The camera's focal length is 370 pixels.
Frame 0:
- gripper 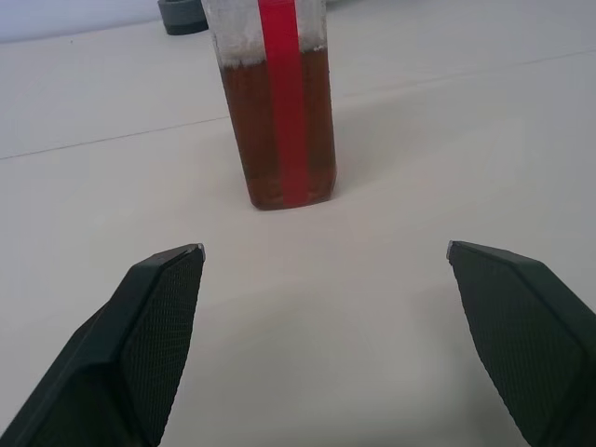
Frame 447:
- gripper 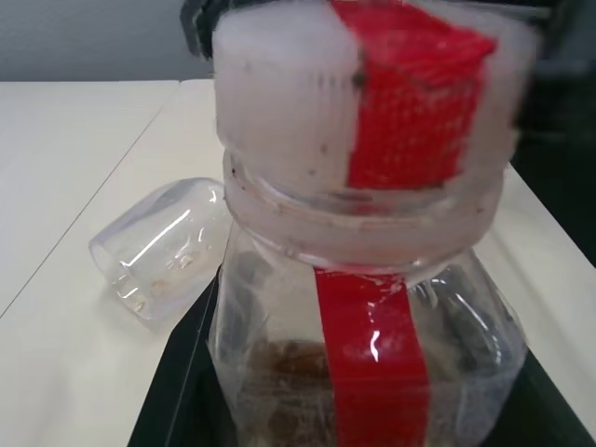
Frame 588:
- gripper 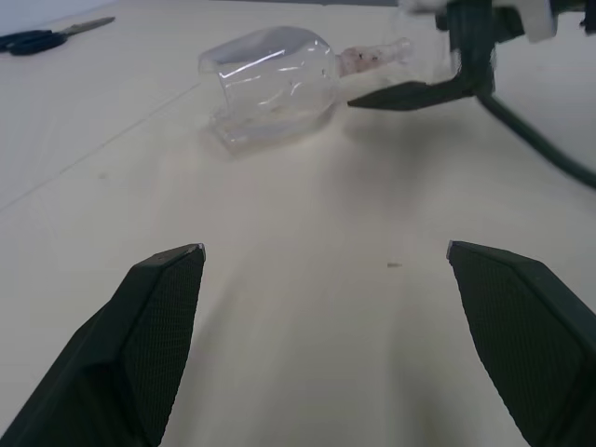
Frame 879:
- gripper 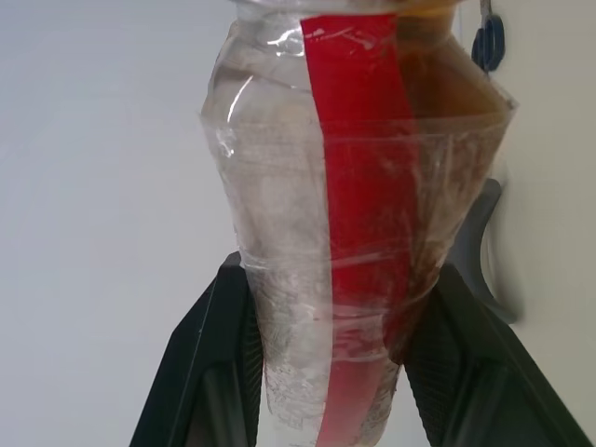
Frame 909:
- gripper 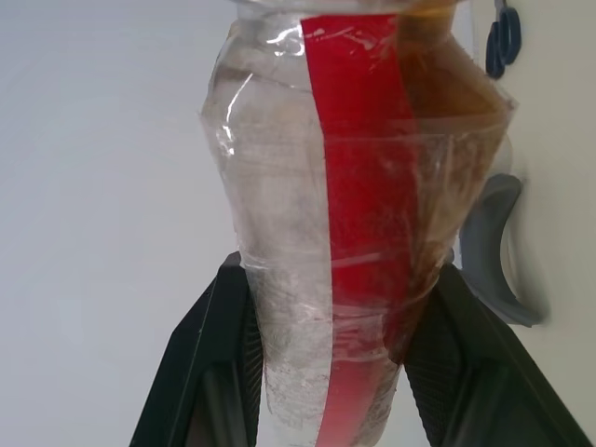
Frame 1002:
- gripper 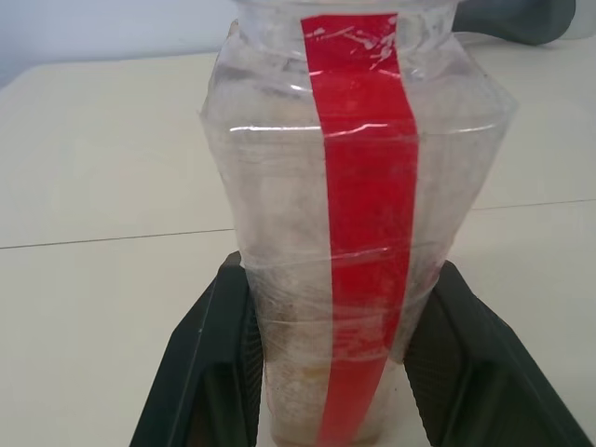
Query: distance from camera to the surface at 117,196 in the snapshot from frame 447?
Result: 32.9 cm
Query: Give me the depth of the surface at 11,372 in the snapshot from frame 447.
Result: 20.3 cm
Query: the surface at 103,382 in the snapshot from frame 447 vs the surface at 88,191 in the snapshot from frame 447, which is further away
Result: the surface at 88,191 in the snapshot from frame 447
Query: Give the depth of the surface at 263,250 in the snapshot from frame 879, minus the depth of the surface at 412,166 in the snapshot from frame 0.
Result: -12.7 cm
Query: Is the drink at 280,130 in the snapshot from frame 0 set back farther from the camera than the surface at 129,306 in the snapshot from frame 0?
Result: yes
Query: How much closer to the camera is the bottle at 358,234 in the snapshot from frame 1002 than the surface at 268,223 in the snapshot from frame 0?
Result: 11.3 cm
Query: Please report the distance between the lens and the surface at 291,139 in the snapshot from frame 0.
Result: 15.9 cm
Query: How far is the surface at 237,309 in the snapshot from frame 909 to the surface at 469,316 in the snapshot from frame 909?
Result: 4.1 cm
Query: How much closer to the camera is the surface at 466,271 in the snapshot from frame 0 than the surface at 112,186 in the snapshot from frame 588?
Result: 13.2 cm
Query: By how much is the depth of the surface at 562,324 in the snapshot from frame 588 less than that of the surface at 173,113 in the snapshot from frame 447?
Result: 39.7 cm
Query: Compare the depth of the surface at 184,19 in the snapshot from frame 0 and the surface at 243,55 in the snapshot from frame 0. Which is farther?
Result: the surface at 184,19 in the snapshot from frame 0
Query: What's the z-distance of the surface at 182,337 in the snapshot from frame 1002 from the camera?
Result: 6.1 cm
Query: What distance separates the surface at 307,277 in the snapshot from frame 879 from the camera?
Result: 6.2 cm
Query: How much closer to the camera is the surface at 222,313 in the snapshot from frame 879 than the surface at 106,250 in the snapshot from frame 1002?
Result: 15.8 cm
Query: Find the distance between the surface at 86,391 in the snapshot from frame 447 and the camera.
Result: 19.4 cm
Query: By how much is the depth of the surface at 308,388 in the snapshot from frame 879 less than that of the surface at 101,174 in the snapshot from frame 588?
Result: 15.7 cm
